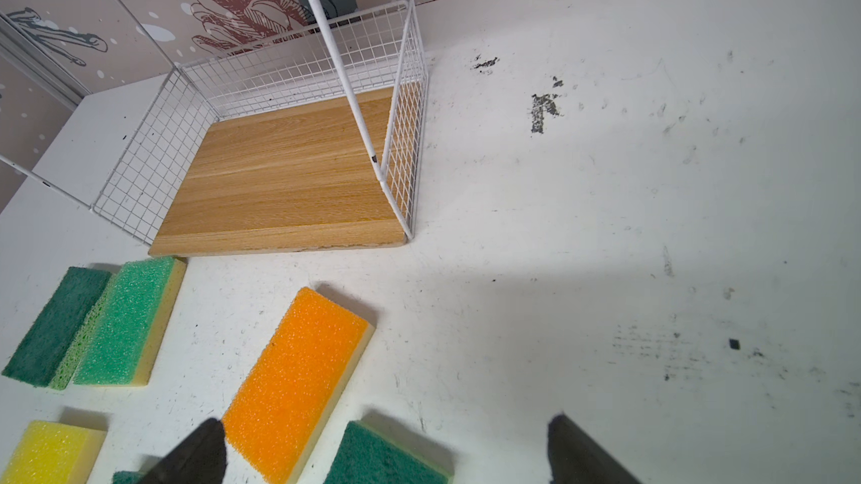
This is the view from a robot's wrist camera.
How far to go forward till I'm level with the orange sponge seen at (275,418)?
0.101 m

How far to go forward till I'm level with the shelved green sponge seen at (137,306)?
0.210 m

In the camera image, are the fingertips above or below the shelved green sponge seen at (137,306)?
below

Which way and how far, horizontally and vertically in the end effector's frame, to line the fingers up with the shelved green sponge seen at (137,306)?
0.240 m to the left, then 0.117 m down

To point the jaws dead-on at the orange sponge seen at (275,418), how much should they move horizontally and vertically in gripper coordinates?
0.077 m to the left, then 0.128 m down

